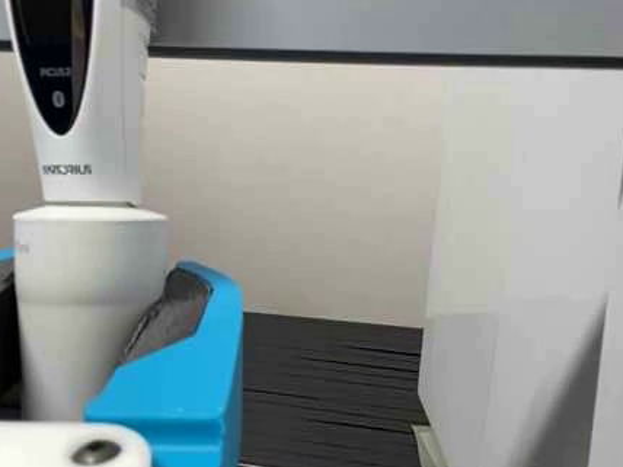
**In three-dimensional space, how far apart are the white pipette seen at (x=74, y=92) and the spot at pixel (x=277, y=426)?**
About 0.481 m

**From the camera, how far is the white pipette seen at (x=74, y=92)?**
About 0.110 m

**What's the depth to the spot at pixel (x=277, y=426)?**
About 0.551 m

